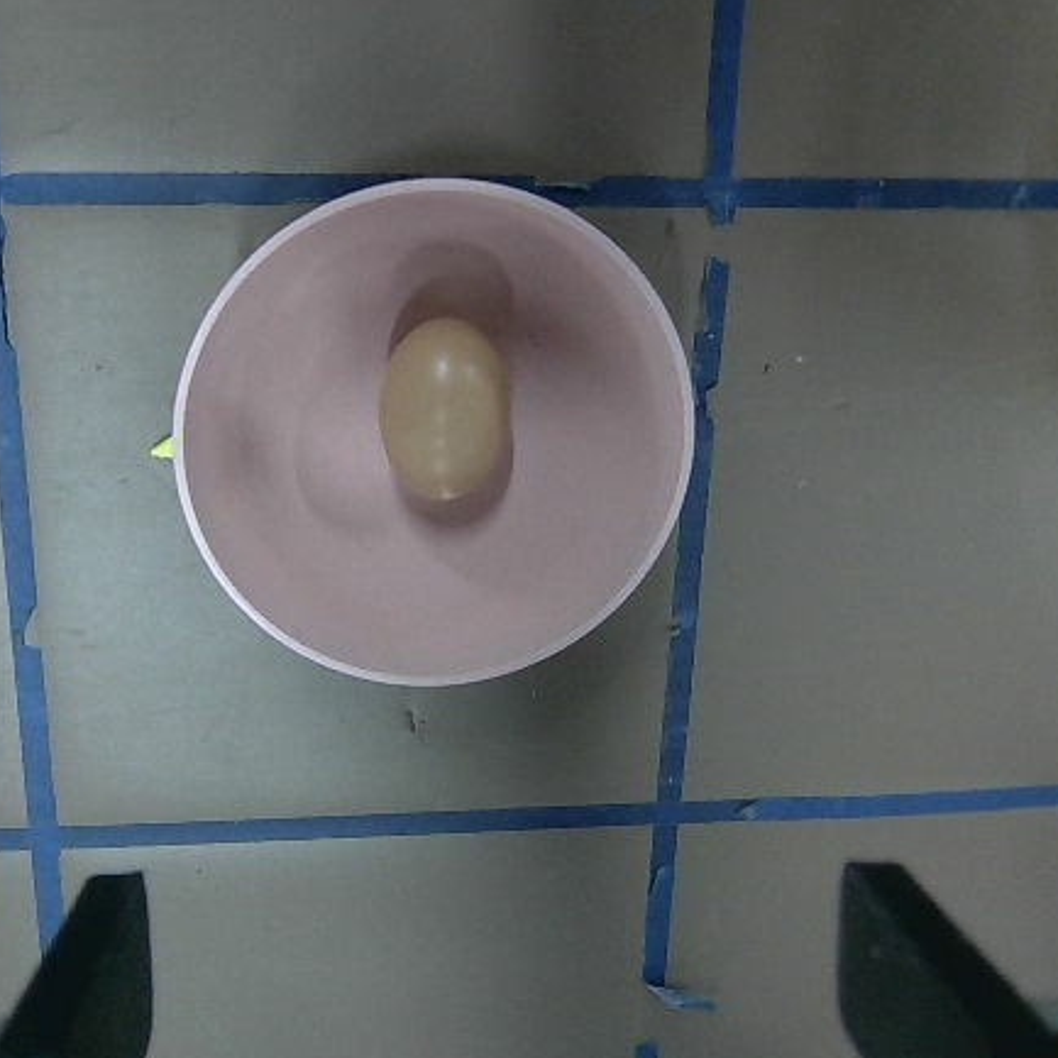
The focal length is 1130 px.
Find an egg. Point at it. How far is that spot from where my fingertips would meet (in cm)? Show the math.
Where the fingertips would meet: at (485, 899), depth ≈ 16.0 cm
Egg: at (448, 379), depth ≈ 35.2 cm
Ahead = object depth - fingertip depth = 35.2 - 16.0 = 19.2 cm
Right of the fingertips ≈ 0.3 cm
Down from the fingertips ≈ -9.3 cm
Total distance = sqrt(ahead^2 + right^2 + down^2) = sqrt(19.2^2 + 0.3^2 + (-9.3)^2) = 21.3 cm
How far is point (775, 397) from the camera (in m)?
0.403
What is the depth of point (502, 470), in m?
0.390
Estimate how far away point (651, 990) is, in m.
0.474
